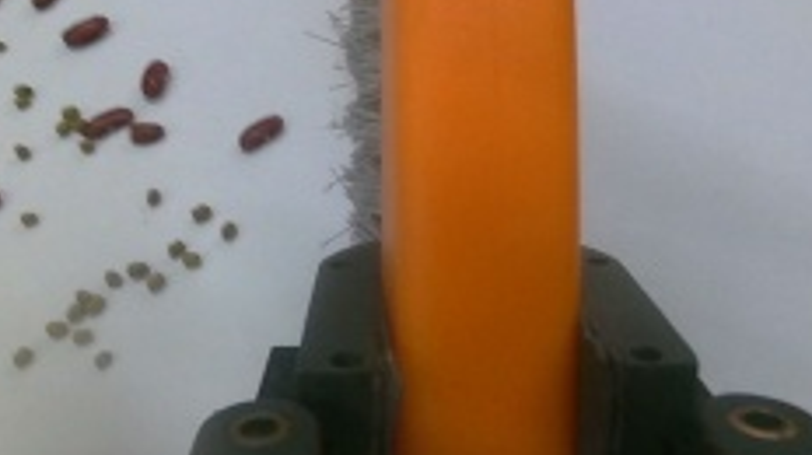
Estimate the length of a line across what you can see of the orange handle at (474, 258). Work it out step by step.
True size: about 2.2 cm
Opposite edges: (383, 258), (579, 258)
Size in the image = 579 - 383 = 196 px
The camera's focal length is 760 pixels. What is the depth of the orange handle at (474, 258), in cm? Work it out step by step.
Depth = focal length * true size / size in the image = 760 * 2.2 / 196 = 8.5 cm
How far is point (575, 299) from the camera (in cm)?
8.3
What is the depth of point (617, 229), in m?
0.221
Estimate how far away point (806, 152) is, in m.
0.233
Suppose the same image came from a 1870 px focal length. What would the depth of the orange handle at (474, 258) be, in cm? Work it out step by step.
Depth = focal length * true size / size in the image = 1870 * 2.2 / 196 = 21.0 cm
